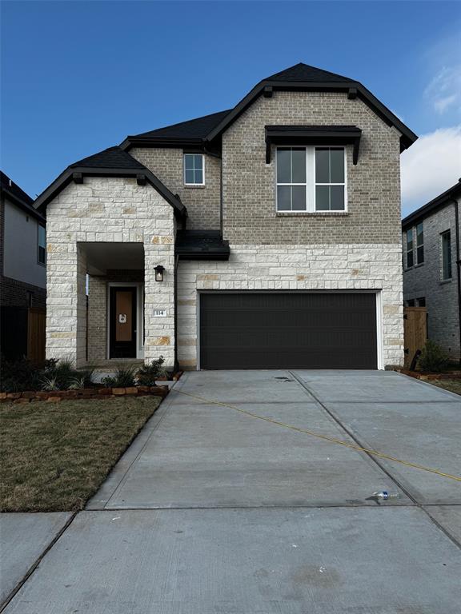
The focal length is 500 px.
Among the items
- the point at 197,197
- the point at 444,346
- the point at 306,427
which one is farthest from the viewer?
the point at 444,346

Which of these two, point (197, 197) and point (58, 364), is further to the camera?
point (197, 197)

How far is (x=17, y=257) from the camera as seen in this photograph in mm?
18953

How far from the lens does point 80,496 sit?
13.9 ft

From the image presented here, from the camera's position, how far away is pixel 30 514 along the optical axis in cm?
393

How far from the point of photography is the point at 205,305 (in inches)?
555

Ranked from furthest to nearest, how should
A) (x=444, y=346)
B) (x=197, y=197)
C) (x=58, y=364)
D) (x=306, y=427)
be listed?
(x=444, y=346) > (x=197, y=197) > (x=58, y=364) > (x=306, y=427)

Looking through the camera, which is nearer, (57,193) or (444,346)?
(57,193)

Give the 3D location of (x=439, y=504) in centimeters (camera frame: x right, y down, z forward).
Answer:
(175, 165, 416)

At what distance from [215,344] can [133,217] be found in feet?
13.5

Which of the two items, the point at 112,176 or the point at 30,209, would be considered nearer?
the point at 112,176

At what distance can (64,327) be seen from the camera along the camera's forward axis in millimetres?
12805

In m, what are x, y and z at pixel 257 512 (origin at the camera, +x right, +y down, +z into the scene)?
(0.22, 1.65, 4.01)

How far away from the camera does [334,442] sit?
6.19 meters

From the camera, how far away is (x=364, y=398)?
9.22 meters

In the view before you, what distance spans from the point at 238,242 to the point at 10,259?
9.29 metres

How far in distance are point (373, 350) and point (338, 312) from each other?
1.43 meters

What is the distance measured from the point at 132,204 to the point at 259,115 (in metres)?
4.54

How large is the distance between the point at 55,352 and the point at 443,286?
47.6 feet

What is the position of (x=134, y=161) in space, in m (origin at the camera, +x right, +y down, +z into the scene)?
(-2.54, -3.85, 13.14)

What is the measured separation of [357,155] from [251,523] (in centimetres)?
1218

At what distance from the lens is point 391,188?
14.0 metres

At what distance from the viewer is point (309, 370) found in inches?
537
